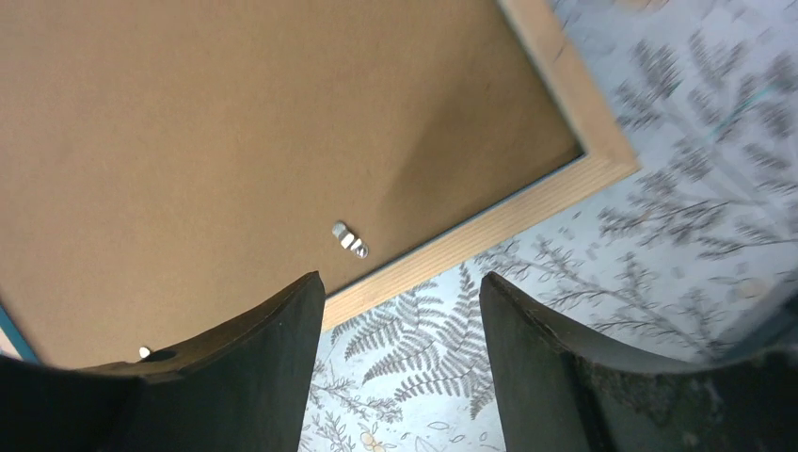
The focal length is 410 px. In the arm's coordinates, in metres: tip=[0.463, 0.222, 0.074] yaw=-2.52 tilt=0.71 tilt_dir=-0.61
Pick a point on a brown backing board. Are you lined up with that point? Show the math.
Brown backing board: pixel (220, 126)
Where the gripper would land if it went straight down: (430, 248)
Gap right in the picture ~ -0.120 m
Gap up in the picture ~ 0.060 m
Picture right, in the arm's axes = (cos(yaw), sin(yaw)) = (cos(-2.52), sin(-2.52)) = (-0.813, -0.582)
Picture up, in the arm's axes = (-sin(yaw), cos(yaw)) = (0.582, -0.813)
Move = gap right * picture right + gap up * picture up = -0.120 * (-0.813, -0.582) + 0.060 * (0.582, -0.813) = (0.132, 0.021) m
Target = tip + move = (0.463, 0.222) + (0.132, 0.021) = (0.595, 0.243) m
Distance to move = sqrt(0.132**2 + 0.021**2) = 0.134 m
Lined up (within 0.02 m)? 0.134 >= 0.02, so no
